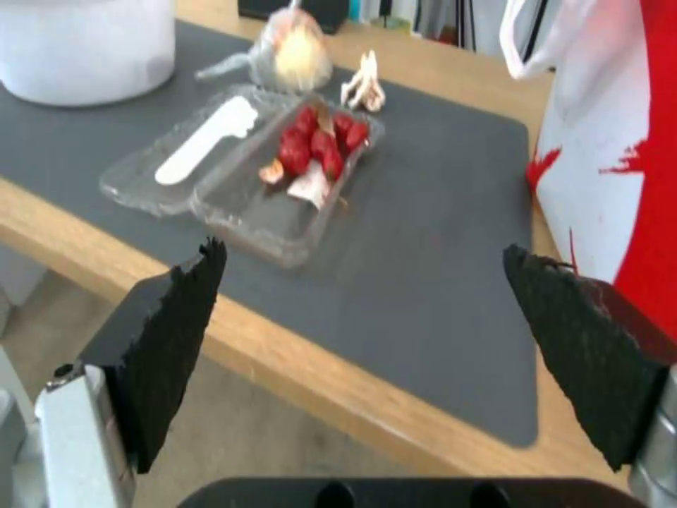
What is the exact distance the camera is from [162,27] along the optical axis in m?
0.42

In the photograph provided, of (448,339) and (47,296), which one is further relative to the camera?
(47,296)

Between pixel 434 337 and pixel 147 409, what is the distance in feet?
0.67

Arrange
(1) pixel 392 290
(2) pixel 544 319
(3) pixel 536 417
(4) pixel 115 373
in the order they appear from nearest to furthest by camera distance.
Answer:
(4) pixel 115 373
(2) pixel 544 319
(3) pixel 536 417
(1) pixel 392 290

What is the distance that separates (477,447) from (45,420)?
0.686 ft

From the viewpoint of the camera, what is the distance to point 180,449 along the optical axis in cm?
88.0

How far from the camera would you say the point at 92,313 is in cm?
112.5

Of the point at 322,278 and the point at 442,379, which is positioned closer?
the point at 442,379

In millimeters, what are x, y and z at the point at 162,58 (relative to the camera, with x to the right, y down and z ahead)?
(-224, -185, 432)

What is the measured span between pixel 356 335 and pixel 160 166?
237 millimetres

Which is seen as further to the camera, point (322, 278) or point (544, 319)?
point (322, 278)

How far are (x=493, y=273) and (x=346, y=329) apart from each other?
13.9cm

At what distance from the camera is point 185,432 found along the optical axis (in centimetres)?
90.8

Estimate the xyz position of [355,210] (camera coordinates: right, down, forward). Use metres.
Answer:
(0.015, -0.031, 0.328)

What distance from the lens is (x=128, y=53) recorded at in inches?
15.22

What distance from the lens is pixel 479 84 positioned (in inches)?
22.69

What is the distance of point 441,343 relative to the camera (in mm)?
246

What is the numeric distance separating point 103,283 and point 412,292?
239 mm

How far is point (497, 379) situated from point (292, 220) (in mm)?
189

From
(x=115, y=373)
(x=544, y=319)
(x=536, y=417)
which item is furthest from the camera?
(x=536, y=417)

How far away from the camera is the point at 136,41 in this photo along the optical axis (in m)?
0.39

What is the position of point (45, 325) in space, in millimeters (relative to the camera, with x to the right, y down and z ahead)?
(-937, 173, 1084)

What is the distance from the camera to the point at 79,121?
14.67 inches
